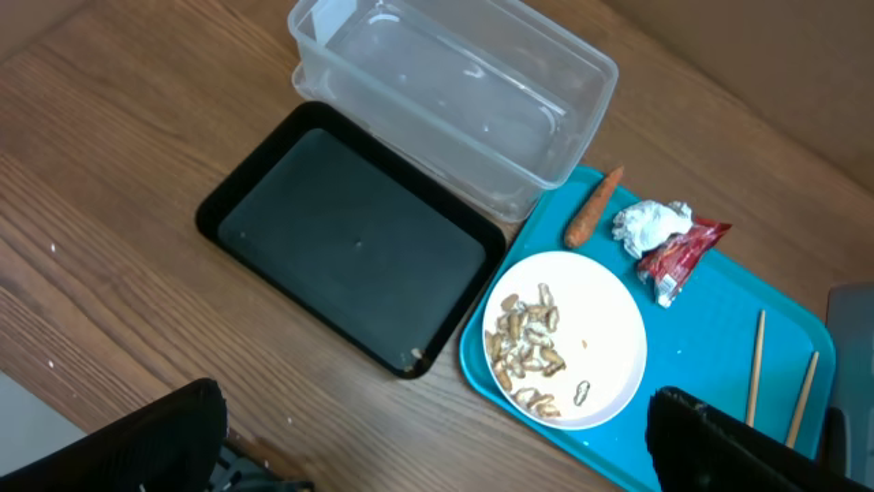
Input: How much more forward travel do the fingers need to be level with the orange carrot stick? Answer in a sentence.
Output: Measured along the approach axis, the fingertips are short of the orange carrot stick by 392mm.
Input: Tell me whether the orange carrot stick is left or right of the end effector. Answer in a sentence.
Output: To grasp the orange carrot stick, the jaws have to slide right.
